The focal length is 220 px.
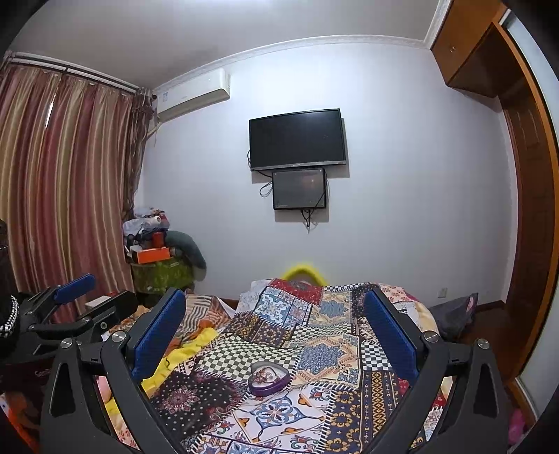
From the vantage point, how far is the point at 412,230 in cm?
139.0

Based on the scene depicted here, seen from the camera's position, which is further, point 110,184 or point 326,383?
point 110,184

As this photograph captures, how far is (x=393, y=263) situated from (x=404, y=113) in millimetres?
1190

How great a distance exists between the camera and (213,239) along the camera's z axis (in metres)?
1.886

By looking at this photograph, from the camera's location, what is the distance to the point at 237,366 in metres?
0.494

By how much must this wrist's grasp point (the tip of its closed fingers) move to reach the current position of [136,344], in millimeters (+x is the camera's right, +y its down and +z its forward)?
(-54, 8, -66)

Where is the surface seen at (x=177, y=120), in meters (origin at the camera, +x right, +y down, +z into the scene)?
(-0.990, -1.162, 1.893)

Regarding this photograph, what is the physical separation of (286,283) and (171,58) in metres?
2.240

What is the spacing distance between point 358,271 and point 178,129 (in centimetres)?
215.4

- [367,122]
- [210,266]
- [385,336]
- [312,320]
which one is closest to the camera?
[385,336]

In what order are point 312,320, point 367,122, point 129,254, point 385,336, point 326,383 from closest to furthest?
point 385,336
point 326,383
point 312,320
point 367,122
point 129,254

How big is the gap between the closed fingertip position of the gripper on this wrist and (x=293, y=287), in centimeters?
89.8

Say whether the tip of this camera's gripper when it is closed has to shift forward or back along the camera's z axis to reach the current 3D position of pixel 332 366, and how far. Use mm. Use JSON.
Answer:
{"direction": "forward", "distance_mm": 314}

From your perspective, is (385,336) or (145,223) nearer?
(385,336)

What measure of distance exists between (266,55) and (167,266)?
211.8cm

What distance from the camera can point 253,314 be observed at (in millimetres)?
757

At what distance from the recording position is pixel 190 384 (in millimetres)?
419

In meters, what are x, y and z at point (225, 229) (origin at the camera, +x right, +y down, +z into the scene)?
(-0.400, -0.014, 1.840)

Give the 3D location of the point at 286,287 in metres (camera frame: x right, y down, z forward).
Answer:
(0.066, 0.257, 0.969)

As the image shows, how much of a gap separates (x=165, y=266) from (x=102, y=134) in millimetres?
1416

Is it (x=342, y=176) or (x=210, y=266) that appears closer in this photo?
(x=342, y=176)

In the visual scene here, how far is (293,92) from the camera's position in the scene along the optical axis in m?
1.525

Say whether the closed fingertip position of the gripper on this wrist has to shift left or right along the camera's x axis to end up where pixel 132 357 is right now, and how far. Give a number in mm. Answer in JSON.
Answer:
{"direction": "left", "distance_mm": 55}

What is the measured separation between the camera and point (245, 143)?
1.701m

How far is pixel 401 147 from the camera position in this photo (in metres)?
1.337

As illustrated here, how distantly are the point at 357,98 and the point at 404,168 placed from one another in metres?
0.661

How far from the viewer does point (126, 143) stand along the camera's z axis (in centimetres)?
177.1
